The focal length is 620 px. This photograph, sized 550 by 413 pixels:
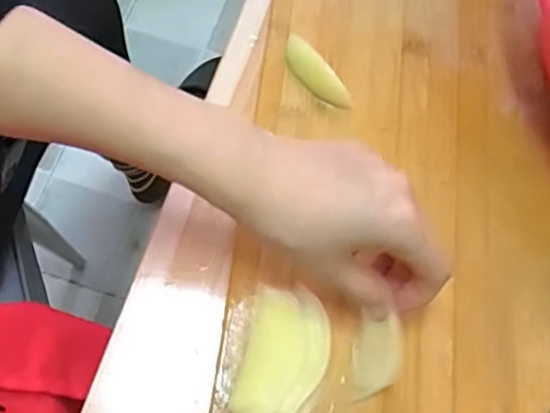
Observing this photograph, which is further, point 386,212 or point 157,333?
point 157,333

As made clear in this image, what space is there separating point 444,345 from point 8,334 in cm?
27.7

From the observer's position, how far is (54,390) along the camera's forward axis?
0.421 meters

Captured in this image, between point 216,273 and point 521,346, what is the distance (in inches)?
7.45

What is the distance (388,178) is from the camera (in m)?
0.296

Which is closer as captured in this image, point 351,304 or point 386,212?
point 386,212

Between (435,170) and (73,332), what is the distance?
27.7cm

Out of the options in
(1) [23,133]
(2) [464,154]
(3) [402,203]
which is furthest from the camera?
(2) [464,154]

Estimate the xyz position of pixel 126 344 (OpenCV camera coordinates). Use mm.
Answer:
(-89, 83, 369)

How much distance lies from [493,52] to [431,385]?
238mm

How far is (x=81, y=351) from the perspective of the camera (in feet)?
1.462

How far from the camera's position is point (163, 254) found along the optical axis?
1.278 feet

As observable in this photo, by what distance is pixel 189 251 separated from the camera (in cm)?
39.0

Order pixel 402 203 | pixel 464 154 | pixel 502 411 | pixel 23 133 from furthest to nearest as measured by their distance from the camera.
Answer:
pixel 464 154 > pixel 502 411 > pixel 402 203 > pixel 23 133

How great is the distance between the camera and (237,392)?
0.347m

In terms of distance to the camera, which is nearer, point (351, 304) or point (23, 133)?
point (23, 133)

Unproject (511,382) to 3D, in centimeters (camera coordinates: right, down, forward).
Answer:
(13.9, 10.3, 37.2)

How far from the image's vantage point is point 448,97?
43.2 centimetres

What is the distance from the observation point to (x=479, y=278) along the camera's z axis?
0.390 m

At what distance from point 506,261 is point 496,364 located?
0.064 m

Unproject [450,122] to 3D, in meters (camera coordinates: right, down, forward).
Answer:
(0.119, -0.057, 0.425)

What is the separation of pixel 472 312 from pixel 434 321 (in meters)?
0.025

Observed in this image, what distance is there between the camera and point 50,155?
0.986 metres
